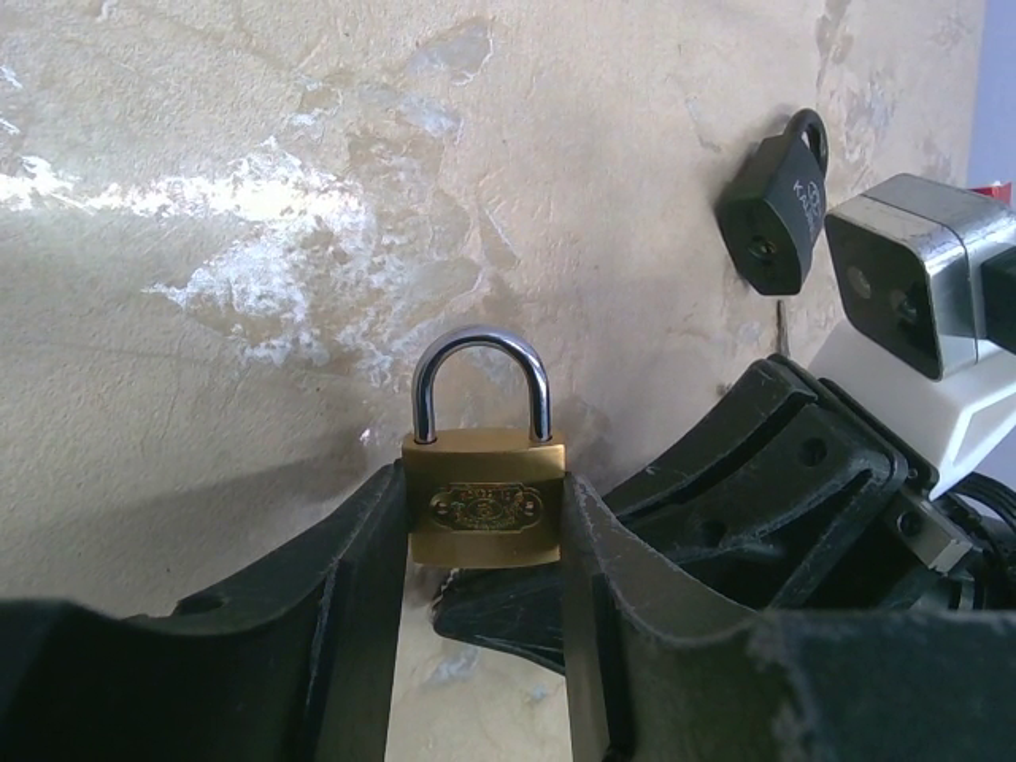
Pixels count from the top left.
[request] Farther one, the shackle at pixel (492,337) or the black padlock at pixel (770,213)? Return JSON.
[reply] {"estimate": "black padlock"}
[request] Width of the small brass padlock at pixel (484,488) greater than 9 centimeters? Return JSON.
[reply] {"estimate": false}
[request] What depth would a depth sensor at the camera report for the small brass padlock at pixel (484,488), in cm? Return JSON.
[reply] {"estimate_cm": 14.0}
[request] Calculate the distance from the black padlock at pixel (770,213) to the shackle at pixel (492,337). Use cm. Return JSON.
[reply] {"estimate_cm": 17.3}
